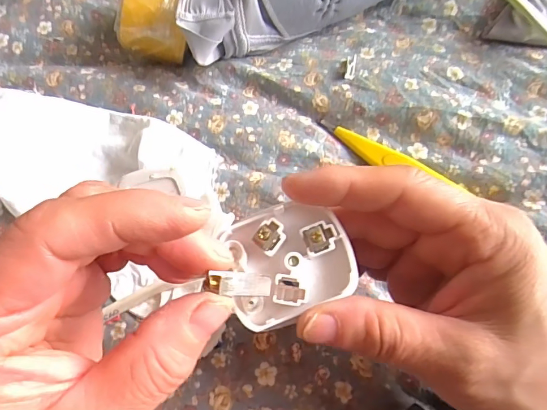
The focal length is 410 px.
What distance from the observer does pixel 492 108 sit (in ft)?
0.899

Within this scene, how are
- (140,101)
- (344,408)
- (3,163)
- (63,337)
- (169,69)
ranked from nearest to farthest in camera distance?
(63,337) → (344,408) → (3,163) → (140,101) → (169,69)

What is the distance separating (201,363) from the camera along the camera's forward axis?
21.0 cm

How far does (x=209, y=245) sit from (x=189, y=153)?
15.5 centimetres

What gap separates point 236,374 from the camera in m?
0.210

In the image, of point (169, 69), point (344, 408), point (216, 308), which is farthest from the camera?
point (169, 69)

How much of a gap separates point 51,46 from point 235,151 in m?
0.190

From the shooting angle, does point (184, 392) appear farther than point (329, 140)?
No

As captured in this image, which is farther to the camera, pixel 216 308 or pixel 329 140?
pixel 329 140

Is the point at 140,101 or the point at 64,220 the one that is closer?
the point at 64,220

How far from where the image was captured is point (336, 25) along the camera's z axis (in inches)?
12.89

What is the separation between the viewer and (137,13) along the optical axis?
286 mm

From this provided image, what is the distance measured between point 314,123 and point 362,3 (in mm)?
101

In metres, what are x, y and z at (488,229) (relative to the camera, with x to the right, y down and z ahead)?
(0.073, 0.008, 0.142)

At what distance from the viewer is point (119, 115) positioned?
288 mm

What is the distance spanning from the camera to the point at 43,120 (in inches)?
10.99

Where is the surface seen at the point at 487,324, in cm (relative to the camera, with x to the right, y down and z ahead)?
(7.2, 4.0, 14.0)

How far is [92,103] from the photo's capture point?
0.295 metres

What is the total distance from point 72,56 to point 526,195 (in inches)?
13.58

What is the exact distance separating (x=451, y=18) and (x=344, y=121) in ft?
0.403

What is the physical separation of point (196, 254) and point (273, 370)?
0.113 m

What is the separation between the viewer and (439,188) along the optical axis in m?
0.147

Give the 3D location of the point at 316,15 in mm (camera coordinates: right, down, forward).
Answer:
(31, -138, 299)
